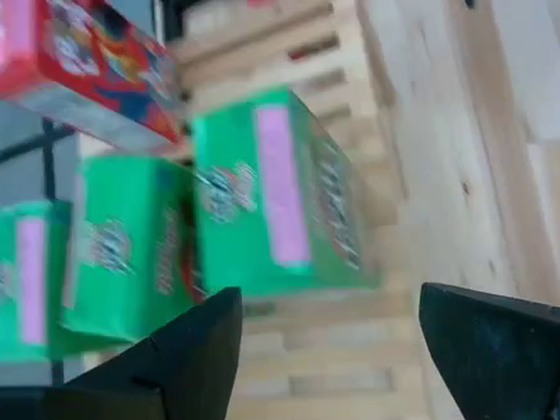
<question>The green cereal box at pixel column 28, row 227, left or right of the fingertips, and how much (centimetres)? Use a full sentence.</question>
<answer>Compared with the fingertips, the green cereal box at pixel column 28, row 227 sits off to the side by 12.6 cm left.</answer>
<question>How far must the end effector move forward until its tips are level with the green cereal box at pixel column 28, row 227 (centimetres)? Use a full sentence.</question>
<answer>To be level with the green cereal box at pixel column 28, row 227, the gripper must still advance 7.4 cm.</answer>
